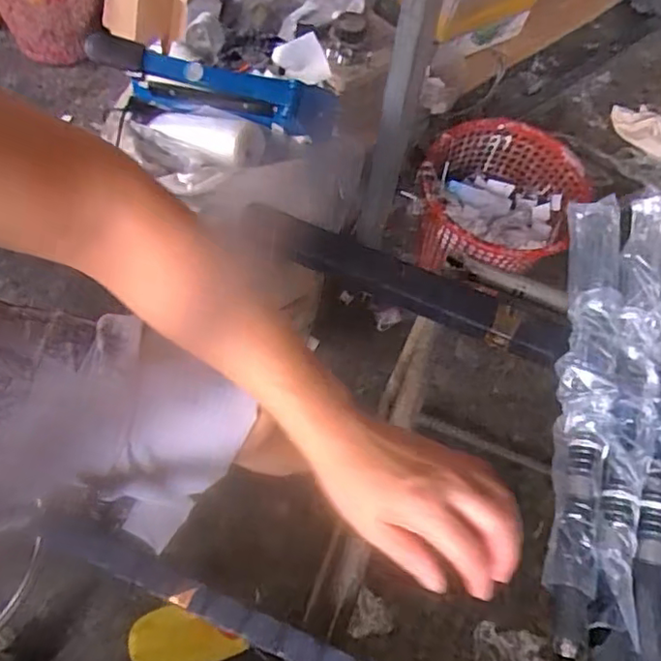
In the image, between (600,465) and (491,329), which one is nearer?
(600,465)

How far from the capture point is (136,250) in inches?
13.61

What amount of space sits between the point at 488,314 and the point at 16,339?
0.427 metres

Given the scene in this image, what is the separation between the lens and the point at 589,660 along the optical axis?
0.448m

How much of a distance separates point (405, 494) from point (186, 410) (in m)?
0.243

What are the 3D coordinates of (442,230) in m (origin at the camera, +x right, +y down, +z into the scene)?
(0.184, -0.165, 0.994)

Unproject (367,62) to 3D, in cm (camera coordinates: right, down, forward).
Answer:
(6.8, -50.1, 111.0)

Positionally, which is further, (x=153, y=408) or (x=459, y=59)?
(x=459, y=59)

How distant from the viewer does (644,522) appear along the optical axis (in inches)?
19.30

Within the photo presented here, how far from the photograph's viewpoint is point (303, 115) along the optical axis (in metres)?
0.793

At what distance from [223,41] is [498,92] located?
0.762 metres

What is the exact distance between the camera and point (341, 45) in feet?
3.619

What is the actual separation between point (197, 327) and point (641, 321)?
399mm

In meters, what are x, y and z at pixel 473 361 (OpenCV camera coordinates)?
(0.268, 0.058, 1.141)

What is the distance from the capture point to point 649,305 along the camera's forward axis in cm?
56.1

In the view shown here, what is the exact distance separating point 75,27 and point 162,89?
2.184 feet

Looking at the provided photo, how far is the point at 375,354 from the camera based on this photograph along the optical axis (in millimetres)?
1144

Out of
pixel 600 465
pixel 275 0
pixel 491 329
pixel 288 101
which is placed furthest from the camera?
pixel 275 0

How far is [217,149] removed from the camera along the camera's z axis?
31.66 inches

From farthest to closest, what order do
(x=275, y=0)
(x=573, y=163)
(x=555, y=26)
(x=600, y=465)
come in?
(x=555, y=26)
(x=275, y=0)
(x=573, y=163)
(x=600, y=465)

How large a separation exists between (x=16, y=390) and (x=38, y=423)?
1.25 inches

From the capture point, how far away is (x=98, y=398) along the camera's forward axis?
0.502 m

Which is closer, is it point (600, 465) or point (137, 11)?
point (600, 465)
